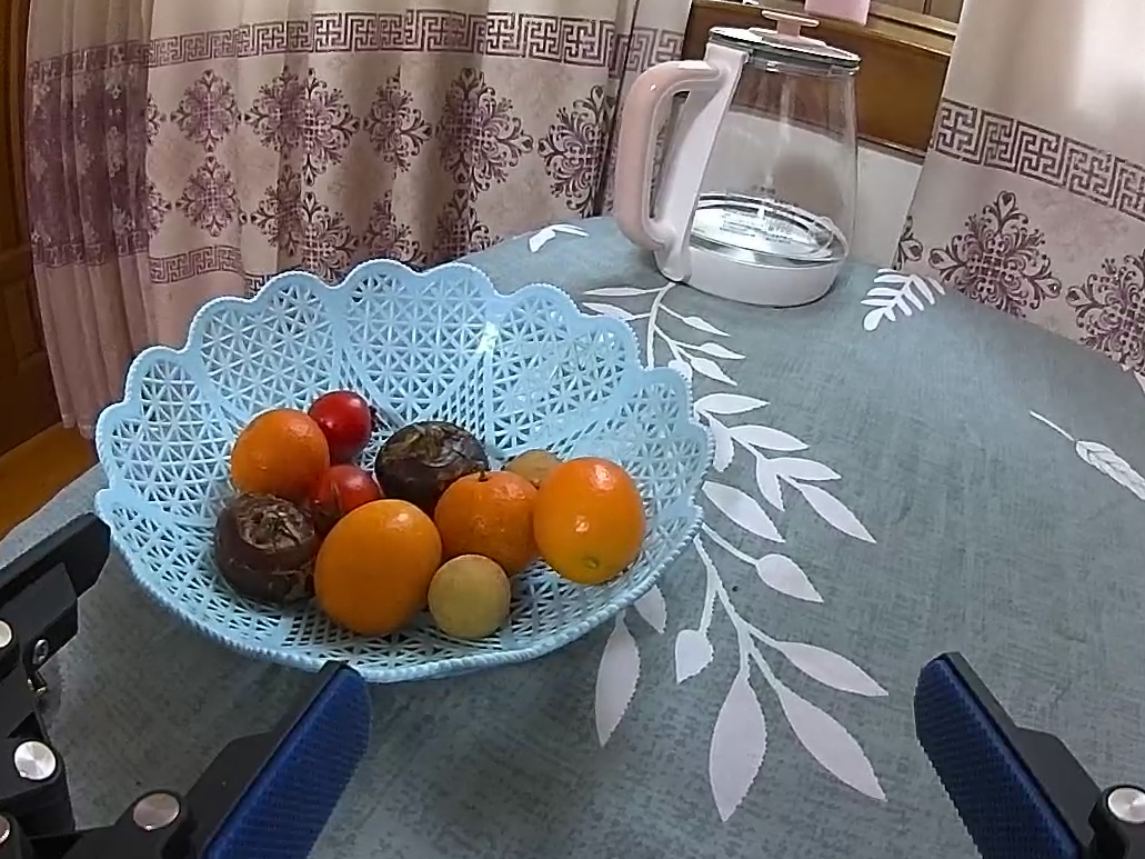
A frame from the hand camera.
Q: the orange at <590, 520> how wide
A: 3.4 centimetres.
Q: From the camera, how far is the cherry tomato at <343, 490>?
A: 22.1 centimetres.
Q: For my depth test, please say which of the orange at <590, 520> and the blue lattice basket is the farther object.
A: The blue lattice basket.
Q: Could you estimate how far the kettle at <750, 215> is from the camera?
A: 49.2 centimetres.
